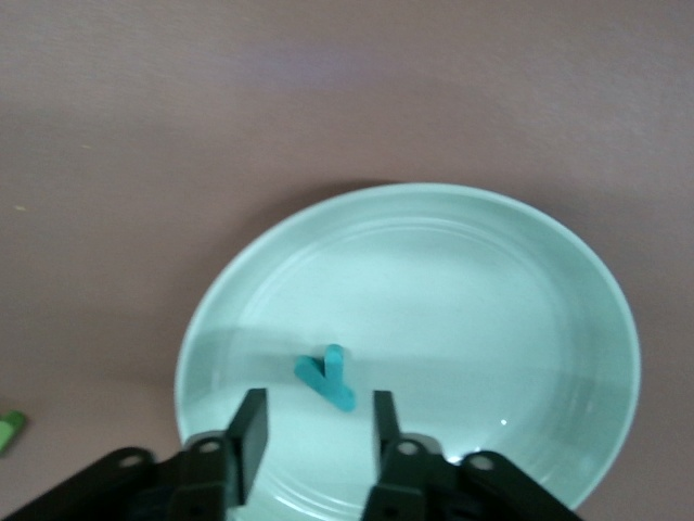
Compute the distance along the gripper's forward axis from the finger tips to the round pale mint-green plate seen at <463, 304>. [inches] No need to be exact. Approximately 1 in
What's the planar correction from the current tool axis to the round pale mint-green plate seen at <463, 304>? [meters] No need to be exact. Right 0.06 m; up 0.04 m
